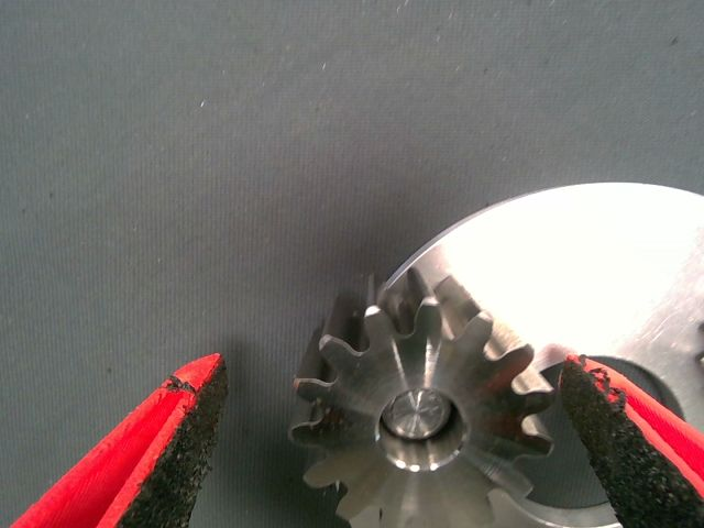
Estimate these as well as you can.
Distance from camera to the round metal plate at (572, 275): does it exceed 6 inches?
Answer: No.
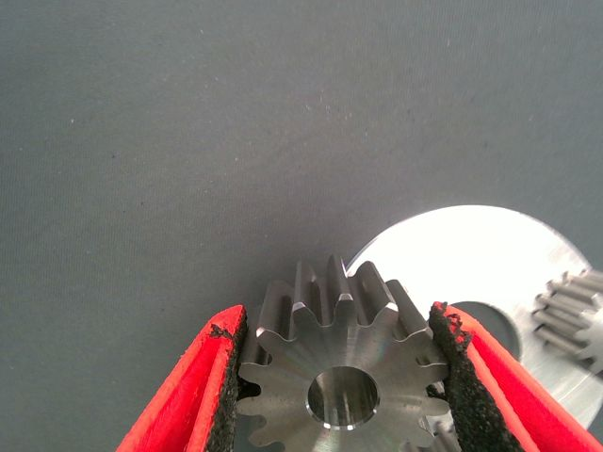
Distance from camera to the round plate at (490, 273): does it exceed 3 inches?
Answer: Yes.
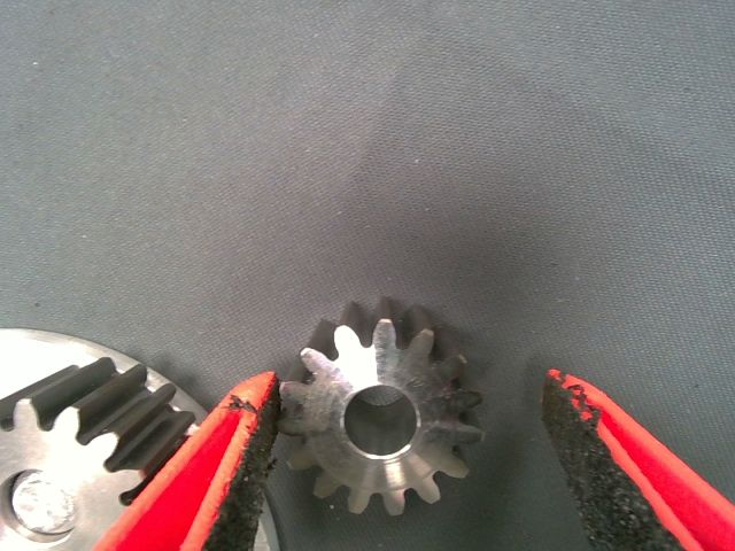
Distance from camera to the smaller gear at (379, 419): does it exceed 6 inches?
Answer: No.
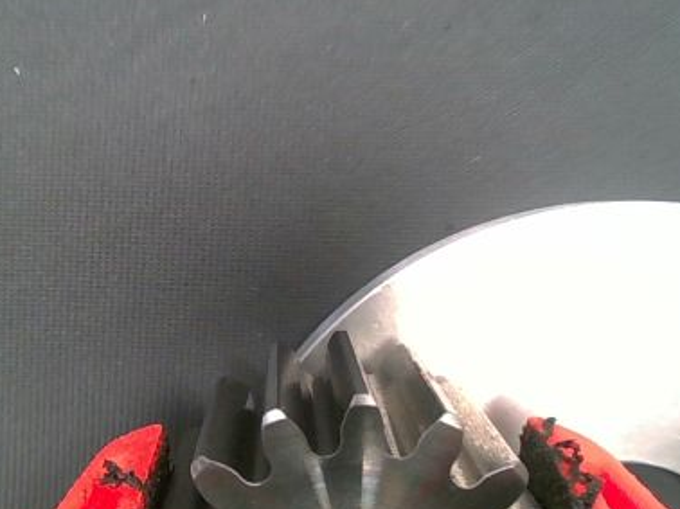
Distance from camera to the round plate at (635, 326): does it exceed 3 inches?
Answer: Yes.
